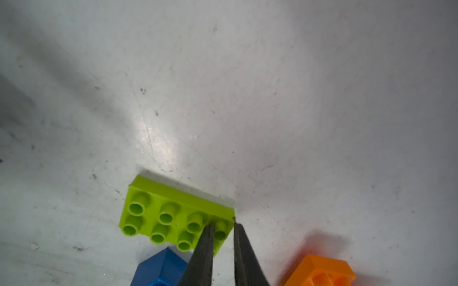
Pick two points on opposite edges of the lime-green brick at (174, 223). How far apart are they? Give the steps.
Real size ≈ 3.1 cm
Edges: (168, 242), (186, 193)
Apparent size = √((186 - 168)² + (242 - 193)²) = 52 px
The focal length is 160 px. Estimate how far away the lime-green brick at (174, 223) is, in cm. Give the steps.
Depth = focal length · real size / apparent size = 160 · 3.1 / 52 = 9.5 cm
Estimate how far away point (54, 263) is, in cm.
11.6
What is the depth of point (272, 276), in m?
0.134
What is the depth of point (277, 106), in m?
0.081
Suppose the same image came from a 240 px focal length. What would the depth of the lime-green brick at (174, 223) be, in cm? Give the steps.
Depth = focal length · real size / apparent size = 240 · 3.1 / 52 = 14.3 cm
